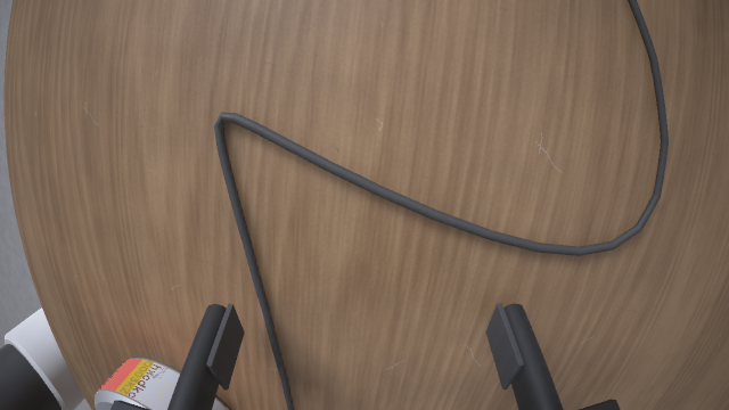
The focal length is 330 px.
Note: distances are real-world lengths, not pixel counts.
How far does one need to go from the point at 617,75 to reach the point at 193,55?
0.135 metres

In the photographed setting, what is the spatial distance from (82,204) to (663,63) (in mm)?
235

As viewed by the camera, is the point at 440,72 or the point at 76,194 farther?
the point at 76,194

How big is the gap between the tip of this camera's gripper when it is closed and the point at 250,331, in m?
0.050

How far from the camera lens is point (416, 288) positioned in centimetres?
10.5

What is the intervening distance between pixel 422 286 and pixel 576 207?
57 mm

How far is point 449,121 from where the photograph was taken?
0.089 meters

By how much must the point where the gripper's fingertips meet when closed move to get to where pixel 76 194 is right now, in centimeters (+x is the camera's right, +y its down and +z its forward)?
(-12.9, -4.2, 1.0)

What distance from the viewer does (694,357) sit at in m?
0.105

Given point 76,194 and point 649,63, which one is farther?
point 76,194

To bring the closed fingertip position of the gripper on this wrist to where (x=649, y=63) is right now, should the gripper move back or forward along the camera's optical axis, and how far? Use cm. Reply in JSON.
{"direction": "back", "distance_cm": 2.6}

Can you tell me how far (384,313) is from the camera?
0.109 m

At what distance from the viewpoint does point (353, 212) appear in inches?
3.91

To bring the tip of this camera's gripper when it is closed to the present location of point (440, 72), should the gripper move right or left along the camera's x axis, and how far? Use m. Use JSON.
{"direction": "right", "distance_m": 0.021}

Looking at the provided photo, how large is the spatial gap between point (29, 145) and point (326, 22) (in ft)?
0.541

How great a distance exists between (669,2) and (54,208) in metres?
0.276

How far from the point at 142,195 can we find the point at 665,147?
0.187 meters

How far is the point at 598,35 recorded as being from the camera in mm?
75

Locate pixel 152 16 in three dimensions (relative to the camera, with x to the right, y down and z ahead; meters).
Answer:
(-0.074, -0.065, 0.086)

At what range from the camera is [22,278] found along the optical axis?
1.045 metres

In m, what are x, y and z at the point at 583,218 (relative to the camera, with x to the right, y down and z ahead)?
(0.071, 0.004, 0.092)

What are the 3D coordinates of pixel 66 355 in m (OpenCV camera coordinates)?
(-0.216, 0.109, 0.154)

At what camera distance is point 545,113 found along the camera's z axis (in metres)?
0.085

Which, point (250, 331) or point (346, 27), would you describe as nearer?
point (346, 27)

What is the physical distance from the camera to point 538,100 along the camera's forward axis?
0.084m
